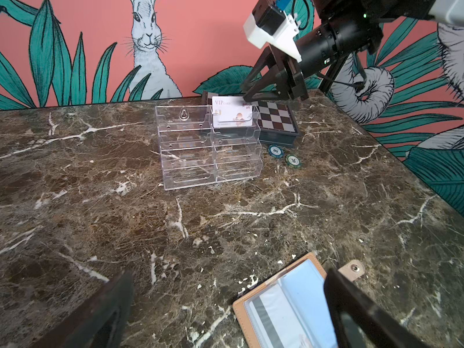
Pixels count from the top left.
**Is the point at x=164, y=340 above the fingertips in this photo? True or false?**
False.

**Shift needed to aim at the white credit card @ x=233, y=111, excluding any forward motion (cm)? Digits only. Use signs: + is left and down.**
-1.8, -0.7

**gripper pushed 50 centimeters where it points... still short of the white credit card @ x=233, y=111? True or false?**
False.

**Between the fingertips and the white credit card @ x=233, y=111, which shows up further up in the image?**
The white credit card @ x=233, y=111.

